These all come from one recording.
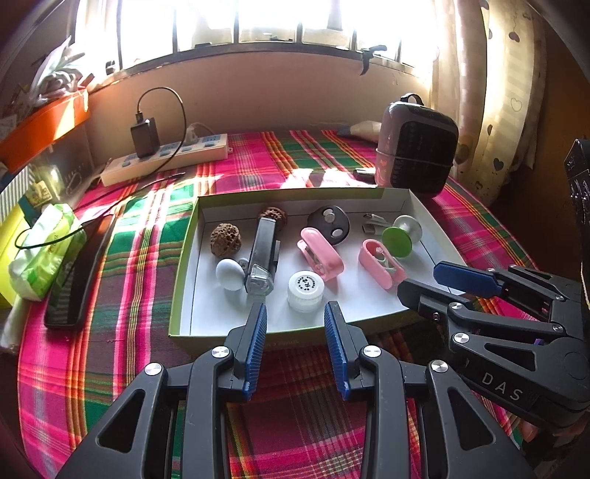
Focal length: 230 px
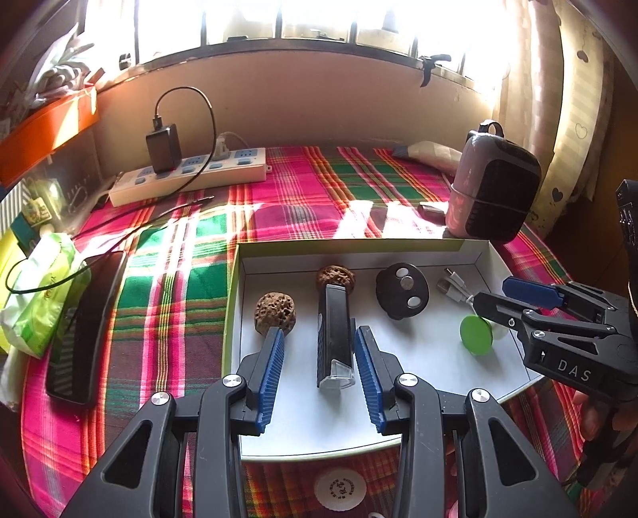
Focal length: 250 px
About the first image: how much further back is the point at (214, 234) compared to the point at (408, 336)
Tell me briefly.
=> About 2.8 centimetres further away.
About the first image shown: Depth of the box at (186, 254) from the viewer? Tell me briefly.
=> I'd say 16.6 centimetres.
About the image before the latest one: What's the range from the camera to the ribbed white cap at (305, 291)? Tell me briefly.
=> It's roughly 16.0 centimetres from the lens.
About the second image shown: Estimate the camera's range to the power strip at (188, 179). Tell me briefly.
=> Maybe 28.5 centimetres.
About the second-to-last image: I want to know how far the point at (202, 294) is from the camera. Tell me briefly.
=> About 17.3 centimetres.
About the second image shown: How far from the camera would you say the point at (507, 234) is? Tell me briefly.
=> That's 23.6 centimetres.
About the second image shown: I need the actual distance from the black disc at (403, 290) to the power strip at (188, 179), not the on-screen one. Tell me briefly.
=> ~29.8 centimetres
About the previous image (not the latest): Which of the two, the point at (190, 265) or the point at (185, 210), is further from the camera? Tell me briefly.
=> The point at (185, 210), it's more distant.
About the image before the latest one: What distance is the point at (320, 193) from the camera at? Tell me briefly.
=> That's 23.0 centimetres.
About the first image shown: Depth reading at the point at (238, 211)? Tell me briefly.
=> I'd say 22.9 centimetres.
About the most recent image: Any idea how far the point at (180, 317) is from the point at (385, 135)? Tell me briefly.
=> Roughly 50.3 centimetres in a straight line.
